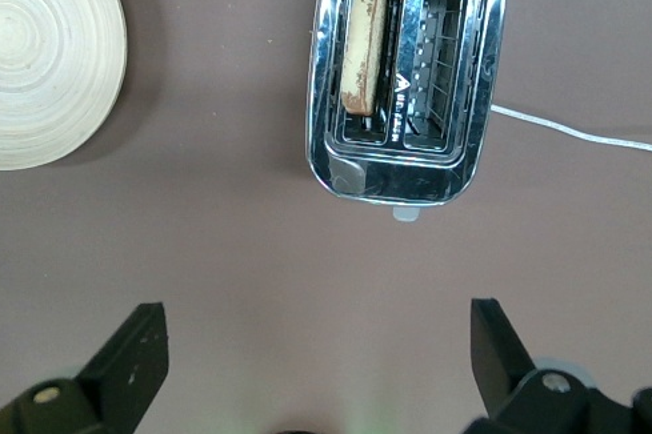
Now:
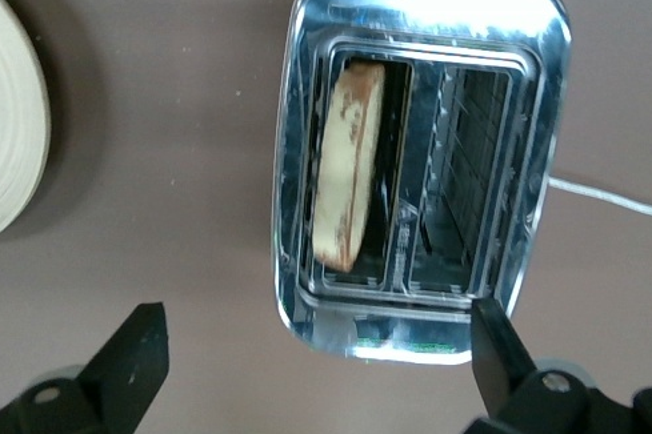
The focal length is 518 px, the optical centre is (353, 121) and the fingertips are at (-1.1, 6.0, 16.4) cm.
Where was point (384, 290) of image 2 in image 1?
[386, 144]
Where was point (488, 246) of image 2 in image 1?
[459, 113]
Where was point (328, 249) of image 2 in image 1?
[352, 90]
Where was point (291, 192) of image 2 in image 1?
[323, 67]
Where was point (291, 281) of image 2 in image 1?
[321, 132]
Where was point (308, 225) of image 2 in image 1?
[334, 95]
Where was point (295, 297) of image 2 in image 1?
[323, 145]
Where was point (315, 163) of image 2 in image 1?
[340, 46]
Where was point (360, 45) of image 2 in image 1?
out of view
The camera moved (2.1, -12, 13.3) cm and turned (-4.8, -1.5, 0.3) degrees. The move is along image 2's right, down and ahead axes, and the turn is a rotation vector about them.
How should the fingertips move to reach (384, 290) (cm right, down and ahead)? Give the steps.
Match in image 1: (386, 144)
Lens distortion: small
With the camera's turn undone = (386, 144) rotated by (4.8, 1.5, -0.3) degrees = (400, 100)
Shift in y = 100 - 290 = -190 px
Pixels from centre = 100 - 121 = -21 px
Depth = (focal length × move down - pixels from centre × move ahead) / shift = (518 × (-12) - (-21) × 13.3) / (-190) = (-6216 - (-279.3)) / (-190) = -5936.7 / (-190) = 31.2 cm
Right of the camera = (x - centre x) × depth / focal length = (384 - 353) × 31.2 / 518 = 1.9 cm
Down from the camera = (y - centre y) × depth / focal length = (290 - 121) × 31.2 / 518 = 10.2 cm
From the fingertips = (right, down, depth) - fingertips = (1.9, 10.2, 31.2) - (-1.1, 6.0, 16.4) = (3.0, 4.2, 14.8) cm
If I closed now, would that point be between the fingertips? no
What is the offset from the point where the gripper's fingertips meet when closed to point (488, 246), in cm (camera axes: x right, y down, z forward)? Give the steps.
Match in image 1: (459, 113)
Lens distortion: small
With the camera's turn undone = (459, 113) rotated by (4.8, 1.5, -0.3) degrees = (474, 69)
Shift in y = 69 - 246 = -177 px
Pixels from centre = 69 - 121 = -52 px
Depth = (focal length × move down - pixels from centre × move ahead) / shift = (518 × (-12) - (-52) × 13.3) / (-177) = (-6216 - (-691.6)) / (-177) = -5524.4 / (-177) = 31.2 cm
Right of the camera = (x - centre x) × depth / focal length = (488 - 353) × 31.2 / 518 = 8.1 cm
Down from the camera = (y - centre y) × depth / focal length = (246 - 121) × 31.2 / 518 = 7.5 cm
From the fingertips = (right, down, depth) - fingertips = (8.1, 7.5, 31.2) - (-1.1, 6.0, 16.4) = (9.2, 1.5, 14.8) cm
If I closed now, would that point be between the fingertips? no
